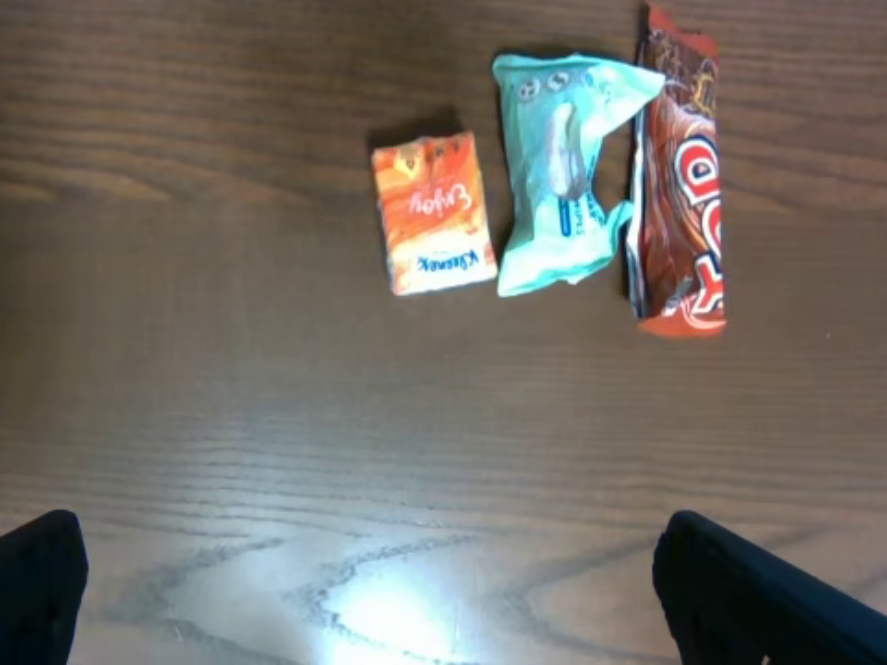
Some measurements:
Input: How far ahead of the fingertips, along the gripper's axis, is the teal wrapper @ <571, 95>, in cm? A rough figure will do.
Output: 23 centimeters
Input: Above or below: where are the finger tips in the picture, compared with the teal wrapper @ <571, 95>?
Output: below
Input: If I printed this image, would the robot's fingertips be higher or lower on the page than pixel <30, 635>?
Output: higher
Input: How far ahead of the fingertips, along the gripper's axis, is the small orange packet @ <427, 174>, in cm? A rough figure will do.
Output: 23 centimeters
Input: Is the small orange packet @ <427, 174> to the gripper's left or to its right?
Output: right
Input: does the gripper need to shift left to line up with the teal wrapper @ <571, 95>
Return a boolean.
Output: false
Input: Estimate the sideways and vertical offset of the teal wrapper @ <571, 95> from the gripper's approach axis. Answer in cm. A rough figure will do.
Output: 10 centimeters right, 5 centimeters up
